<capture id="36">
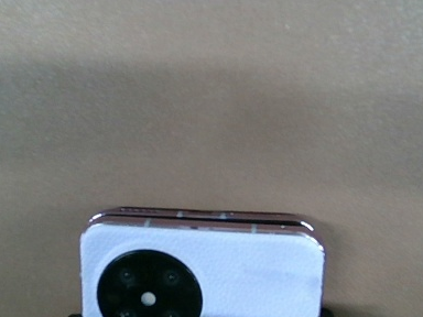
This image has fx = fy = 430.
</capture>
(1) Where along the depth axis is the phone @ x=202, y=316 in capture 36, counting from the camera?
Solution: The depth is 12.4 centimeters.
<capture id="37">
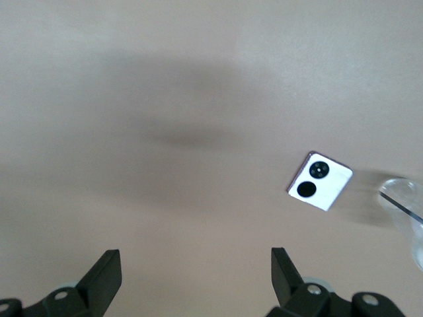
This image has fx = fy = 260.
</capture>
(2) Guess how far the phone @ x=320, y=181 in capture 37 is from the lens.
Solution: Depth: 43.7 centimeters.
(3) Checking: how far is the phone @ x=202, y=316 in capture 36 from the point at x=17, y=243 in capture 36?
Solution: Roughly 6.7 centimeters in a straight line.
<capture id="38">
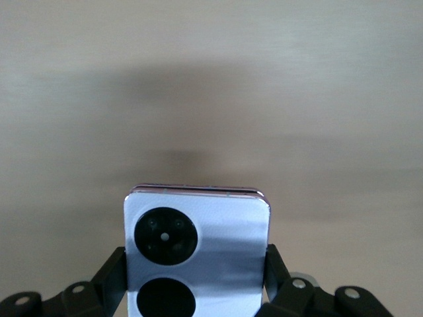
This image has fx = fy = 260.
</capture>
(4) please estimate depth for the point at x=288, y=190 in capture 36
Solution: Close to 13.0 centimeters.
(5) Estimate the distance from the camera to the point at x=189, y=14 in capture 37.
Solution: 39.0 centimeters from the camera.
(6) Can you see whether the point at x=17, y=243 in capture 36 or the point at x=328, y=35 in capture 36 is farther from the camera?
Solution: Probably the point at x=17, y=243 in capture 36.
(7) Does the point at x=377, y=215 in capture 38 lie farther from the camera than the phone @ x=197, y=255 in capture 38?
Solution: Yes.
